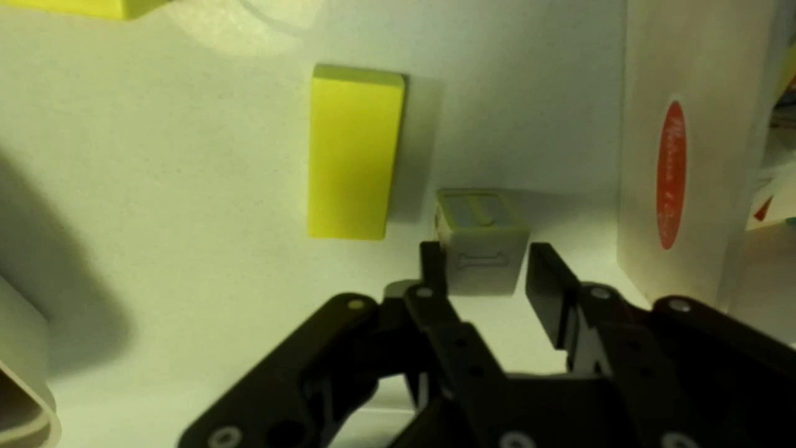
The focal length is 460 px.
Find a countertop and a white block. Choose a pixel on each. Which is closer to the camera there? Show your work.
Countertop: at (150, 224), depth ≈ 17.6 cm
White block: at (484, 230), depth ≈ 15.4 cm
Depths: 15.4 < 17.6
Answer: white block
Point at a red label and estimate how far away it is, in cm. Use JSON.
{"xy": [672, 170], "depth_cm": 14.2}
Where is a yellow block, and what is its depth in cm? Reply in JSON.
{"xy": [357, 150], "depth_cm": 15.2}
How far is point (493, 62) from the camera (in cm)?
15.3
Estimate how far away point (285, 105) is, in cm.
15.5
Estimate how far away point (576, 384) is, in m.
0.094
